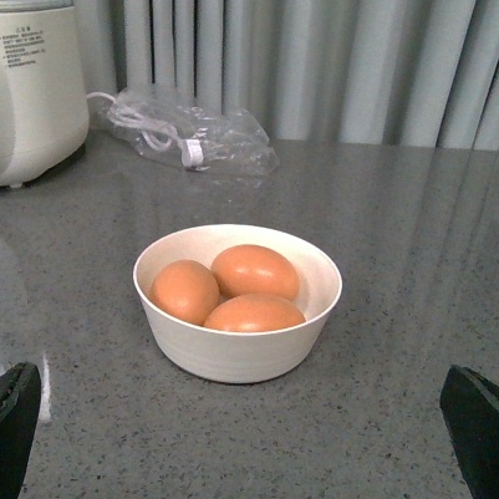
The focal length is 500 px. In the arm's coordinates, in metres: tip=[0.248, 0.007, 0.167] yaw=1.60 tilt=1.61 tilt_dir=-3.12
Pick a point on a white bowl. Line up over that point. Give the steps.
White bowl: at (235, 337)
Spot straight below the gripper: below the image
Error right in the image ≈ 0.011 m
Error up in the image ≈ 0.119 m
Image right, in the arm's axes = (cos(yaw), sin(yaw)) = (cos(1.60), sin(1.60)) = (-0.029, 1.000)
Image up, in the arm's axes = (-sin(yaw), cos(yaw)) = (-1.000, -0.029)
Move = error right × image right + error up × image up = 0.011 × (-0.029, 1.000) + 0.119 × (-1.000, -0.029) = (-0.119, 0.008) m
Target = tip + move = (0.248, 0.007) + (-0.119, 0.008) = (0.129, 0.015) m
Length of the move = √((-0.119)² + 0.008²) = 0.119 m
Lined up before moving (within 0.02 m)? 0.119 ≥ 0.02, so no
